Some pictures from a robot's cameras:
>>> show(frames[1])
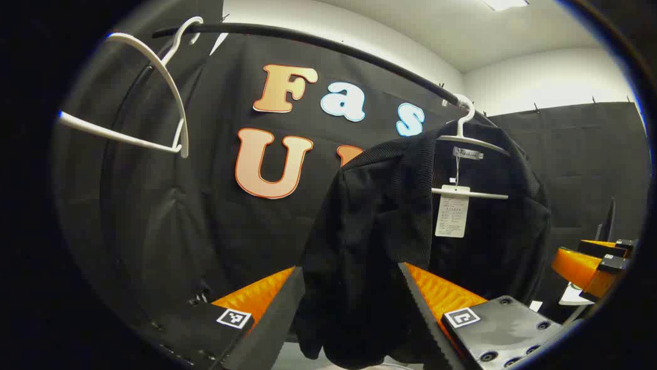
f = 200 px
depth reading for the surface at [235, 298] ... 89 millimetres
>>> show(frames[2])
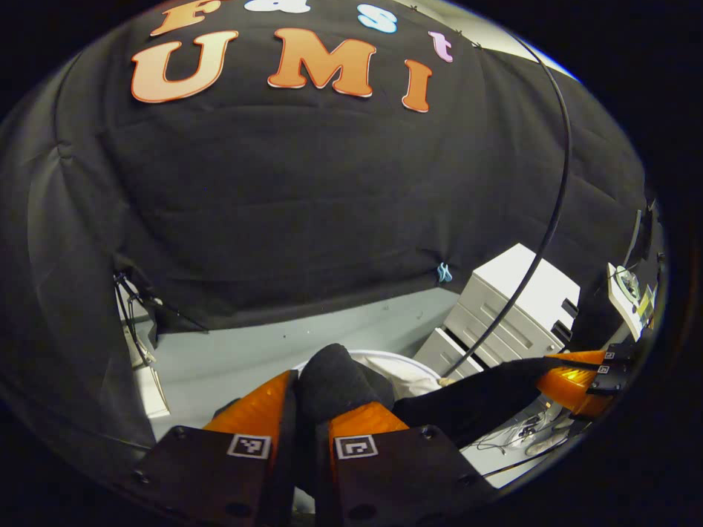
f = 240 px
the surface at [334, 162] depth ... 623 millimetres
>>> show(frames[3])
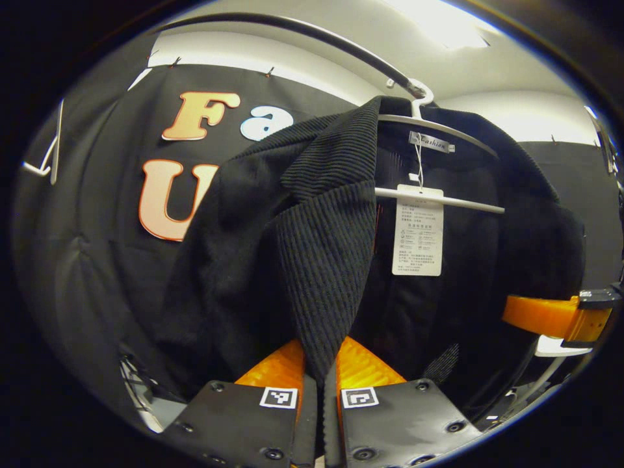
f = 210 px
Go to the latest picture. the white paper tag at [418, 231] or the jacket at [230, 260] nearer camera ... the jacket
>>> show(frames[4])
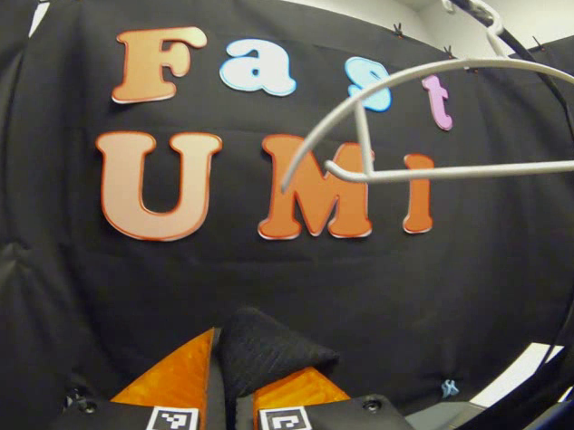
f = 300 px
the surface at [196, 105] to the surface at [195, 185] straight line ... 250 millimetres
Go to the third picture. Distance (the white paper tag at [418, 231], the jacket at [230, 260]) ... 159 millimetres
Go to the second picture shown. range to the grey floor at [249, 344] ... 804 millimetres
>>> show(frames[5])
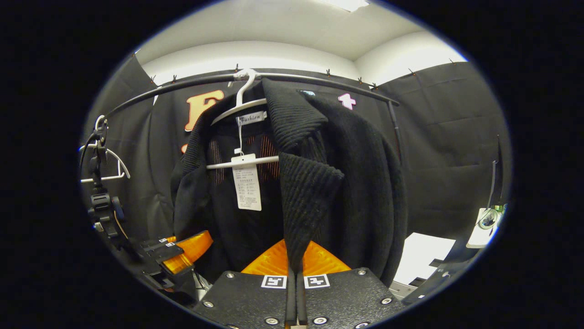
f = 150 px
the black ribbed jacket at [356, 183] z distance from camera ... 144 millimetres
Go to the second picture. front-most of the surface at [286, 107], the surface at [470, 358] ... the surface at [286, 107]
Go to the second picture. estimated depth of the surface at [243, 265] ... 716 millimetres
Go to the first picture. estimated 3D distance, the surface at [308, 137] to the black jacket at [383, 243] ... 673 millimetres
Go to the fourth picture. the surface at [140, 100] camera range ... 624 millimetres
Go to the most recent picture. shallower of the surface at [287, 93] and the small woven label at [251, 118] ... the surface at [287, 93]
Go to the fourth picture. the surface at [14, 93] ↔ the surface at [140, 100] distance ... 412 millimetres
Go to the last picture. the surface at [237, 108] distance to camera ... 215 millimetres
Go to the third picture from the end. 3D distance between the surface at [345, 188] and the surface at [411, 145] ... 123 millimetres
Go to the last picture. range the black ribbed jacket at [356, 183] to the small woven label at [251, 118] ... 188 millimetres
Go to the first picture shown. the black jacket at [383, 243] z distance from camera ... 258 millimetres
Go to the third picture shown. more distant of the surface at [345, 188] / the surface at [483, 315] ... the surface at [483, 315]
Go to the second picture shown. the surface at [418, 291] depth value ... 1167 millimetres
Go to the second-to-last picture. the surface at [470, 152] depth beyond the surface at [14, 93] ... 420 millimetres
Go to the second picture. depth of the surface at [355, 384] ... 107 millimetres
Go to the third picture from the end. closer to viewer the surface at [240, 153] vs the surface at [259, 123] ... the surface at [240, 153]
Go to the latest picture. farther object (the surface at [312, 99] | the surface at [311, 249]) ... the surface at [312, 99]
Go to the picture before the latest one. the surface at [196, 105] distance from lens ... 678 millimetres
